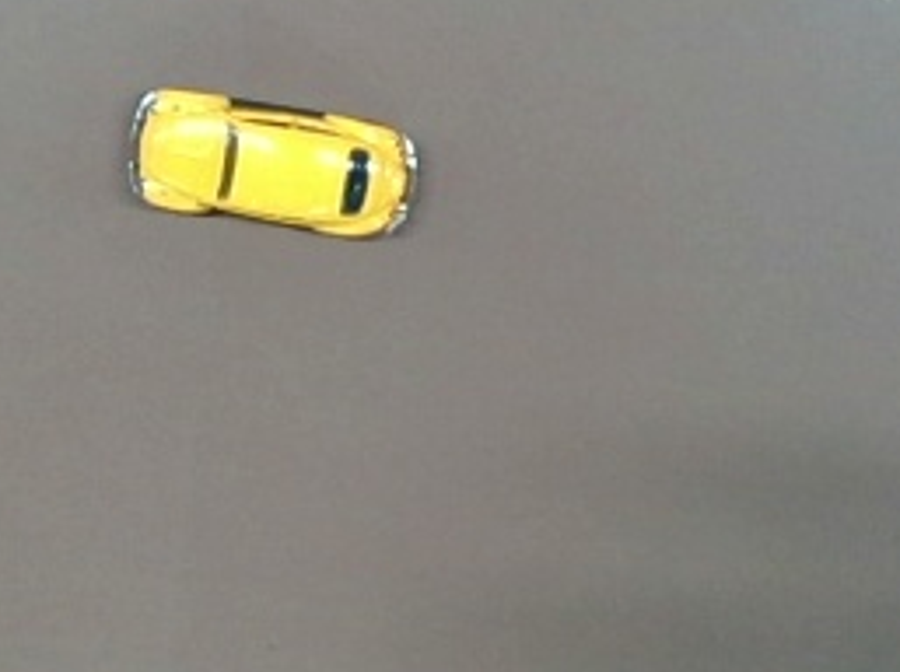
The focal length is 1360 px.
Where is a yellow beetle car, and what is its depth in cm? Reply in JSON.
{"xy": [306, 169], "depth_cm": 51.9}
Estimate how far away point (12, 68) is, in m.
0.55
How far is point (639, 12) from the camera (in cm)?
53.8
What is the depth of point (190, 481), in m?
0.58
